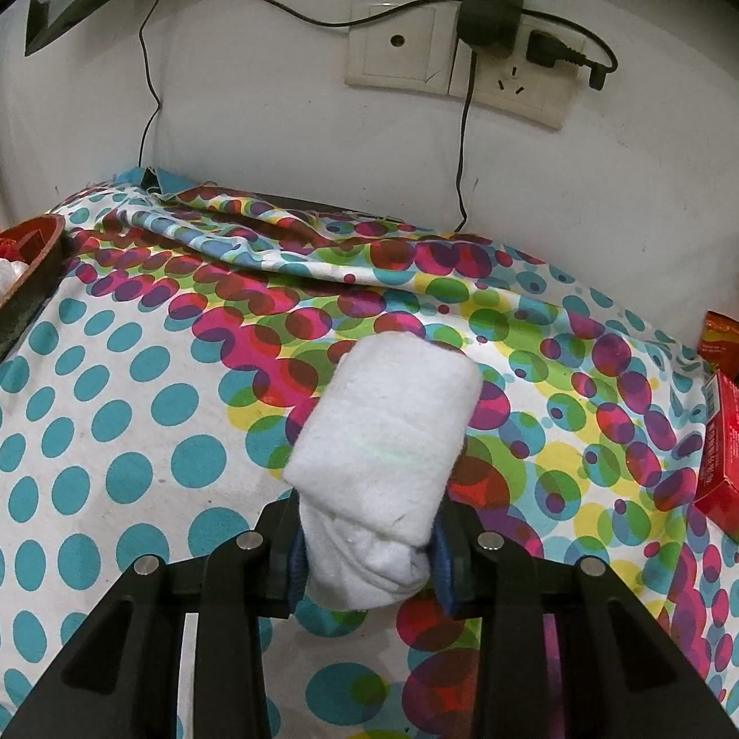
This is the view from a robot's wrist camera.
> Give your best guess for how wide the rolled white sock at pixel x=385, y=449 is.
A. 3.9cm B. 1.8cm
A
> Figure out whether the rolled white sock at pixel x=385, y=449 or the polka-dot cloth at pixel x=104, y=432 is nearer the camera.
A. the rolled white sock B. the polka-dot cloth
A
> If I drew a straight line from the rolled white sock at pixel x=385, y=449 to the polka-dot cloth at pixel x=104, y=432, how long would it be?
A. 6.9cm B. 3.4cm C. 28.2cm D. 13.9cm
D
